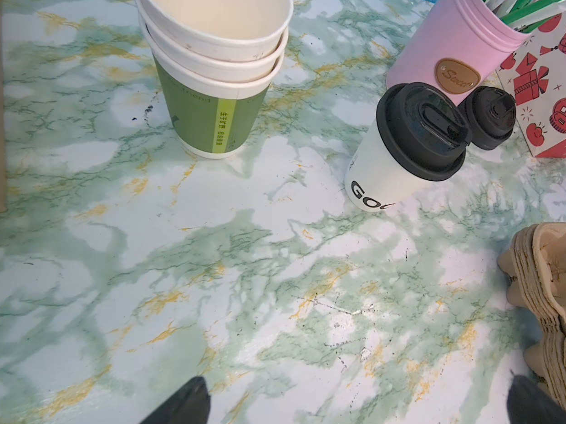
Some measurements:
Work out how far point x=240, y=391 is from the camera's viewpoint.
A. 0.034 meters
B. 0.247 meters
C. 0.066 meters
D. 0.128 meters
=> B. 0.247 meters
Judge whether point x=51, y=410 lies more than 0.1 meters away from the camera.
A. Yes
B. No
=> A. Yes
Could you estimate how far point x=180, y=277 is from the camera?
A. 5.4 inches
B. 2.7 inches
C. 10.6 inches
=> C. 10.6 inches
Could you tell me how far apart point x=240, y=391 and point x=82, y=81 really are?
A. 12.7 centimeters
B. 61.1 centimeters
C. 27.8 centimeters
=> C. 27.8 centimeters
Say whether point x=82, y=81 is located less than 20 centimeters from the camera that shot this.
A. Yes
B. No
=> B. No
